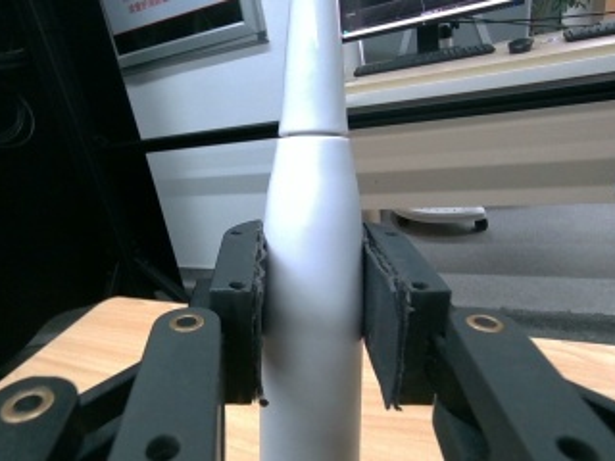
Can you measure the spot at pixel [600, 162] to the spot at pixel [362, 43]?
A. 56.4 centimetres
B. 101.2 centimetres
B

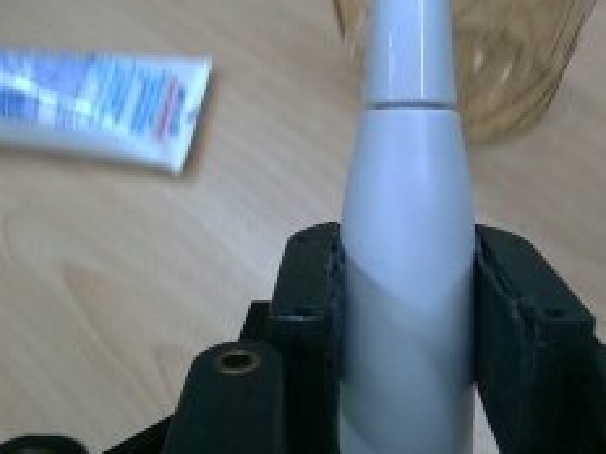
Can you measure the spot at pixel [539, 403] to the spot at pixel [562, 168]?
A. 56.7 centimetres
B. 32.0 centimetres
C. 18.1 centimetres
C

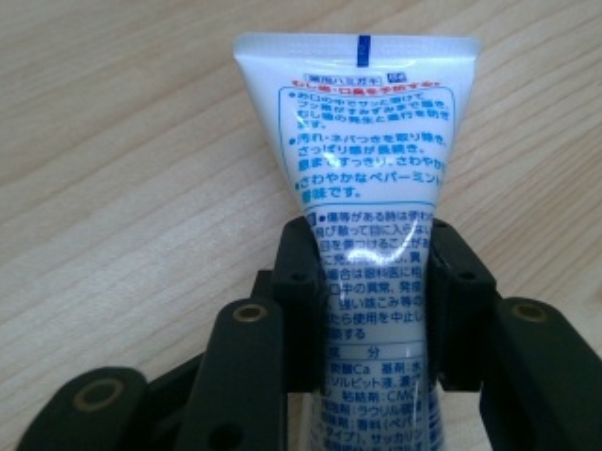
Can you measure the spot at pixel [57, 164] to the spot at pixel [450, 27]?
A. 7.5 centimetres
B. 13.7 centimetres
B

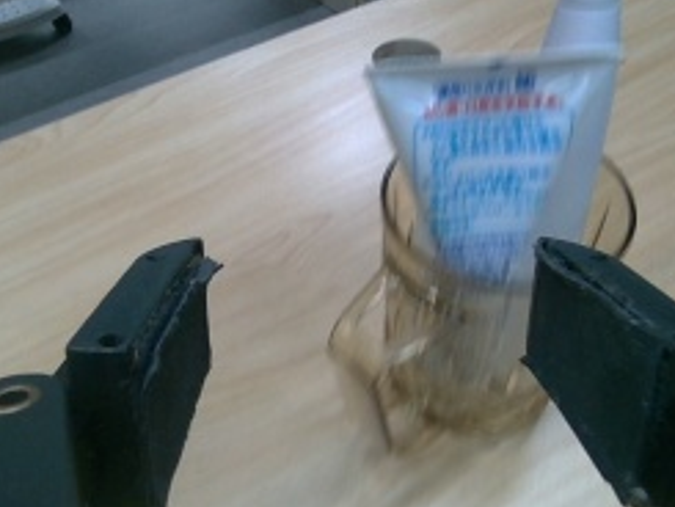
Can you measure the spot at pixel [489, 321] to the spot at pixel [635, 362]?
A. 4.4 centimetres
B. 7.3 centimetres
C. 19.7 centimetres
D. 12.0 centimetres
D

